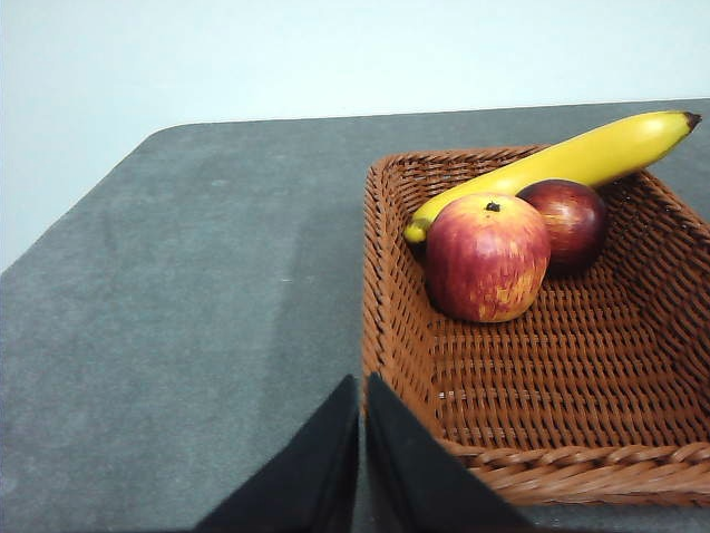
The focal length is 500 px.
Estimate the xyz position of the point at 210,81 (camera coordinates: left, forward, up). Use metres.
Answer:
(0.191, 0.675, 0.244)

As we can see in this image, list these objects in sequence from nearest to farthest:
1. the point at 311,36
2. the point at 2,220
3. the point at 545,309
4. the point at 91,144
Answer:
the point at 545,309, the point at 311,36, the point at 91,144, the point at 2,220

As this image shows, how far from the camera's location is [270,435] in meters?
0.254

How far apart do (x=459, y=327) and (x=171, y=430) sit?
0.169m

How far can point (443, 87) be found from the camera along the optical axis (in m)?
0.681

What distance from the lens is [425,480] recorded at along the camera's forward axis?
0.077 m

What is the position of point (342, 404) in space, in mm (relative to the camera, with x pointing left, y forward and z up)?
(3, 104, -28)

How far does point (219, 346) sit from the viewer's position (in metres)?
0.313

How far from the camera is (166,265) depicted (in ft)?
1.288

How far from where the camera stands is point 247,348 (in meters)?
0.309

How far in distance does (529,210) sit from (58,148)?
2.254 feet

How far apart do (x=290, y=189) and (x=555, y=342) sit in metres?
0.306

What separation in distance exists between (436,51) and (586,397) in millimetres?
528

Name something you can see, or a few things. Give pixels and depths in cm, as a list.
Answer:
- wicker basket (577, 388): 26.1 cm

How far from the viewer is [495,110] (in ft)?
2.273

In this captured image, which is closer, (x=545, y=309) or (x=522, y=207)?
(x=522, y=207)

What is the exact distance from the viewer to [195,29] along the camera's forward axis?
2.108 feet

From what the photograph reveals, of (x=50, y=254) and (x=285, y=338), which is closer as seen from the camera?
(x=285, y=338)
